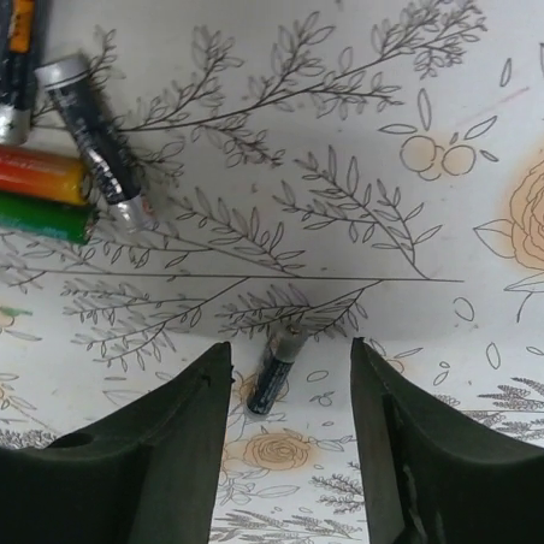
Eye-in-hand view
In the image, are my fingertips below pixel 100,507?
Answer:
No.
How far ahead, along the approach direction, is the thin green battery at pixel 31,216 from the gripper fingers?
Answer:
The fingertips would come level with the thin green battery at pixel 31,216 after a forward move of 0.012 m.
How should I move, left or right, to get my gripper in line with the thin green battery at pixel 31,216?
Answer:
To bring the tool in line with the thin green battery at pixel 31,216, nudge it left.
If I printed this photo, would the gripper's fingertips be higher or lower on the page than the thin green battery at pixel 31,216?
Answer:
The gripper's fingertips are lower in the photo.
